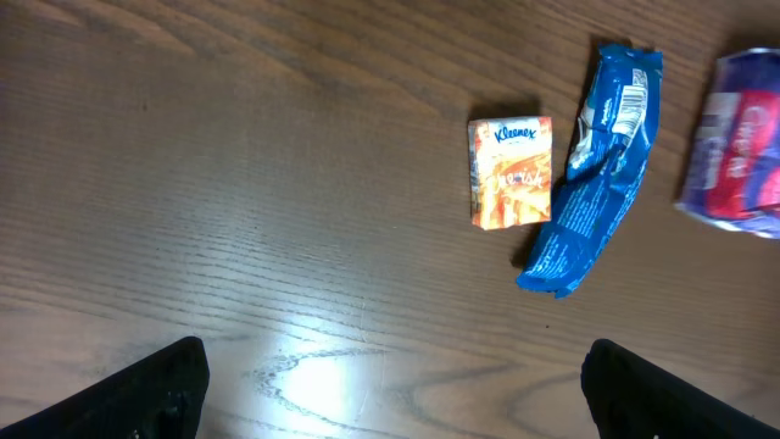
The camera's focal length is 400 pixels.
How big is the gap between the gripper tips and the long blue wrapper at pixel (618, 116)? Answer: 25.6 centimetres.
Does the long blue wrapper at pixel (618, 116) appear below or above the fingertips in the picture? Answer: Above.
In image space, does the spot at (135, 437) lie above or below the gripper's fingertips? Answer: Below.
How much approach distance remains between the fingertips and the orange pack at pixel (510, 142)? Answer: 18.5 centimetres.
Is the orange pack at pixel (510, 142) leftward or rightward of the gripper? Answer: Right.
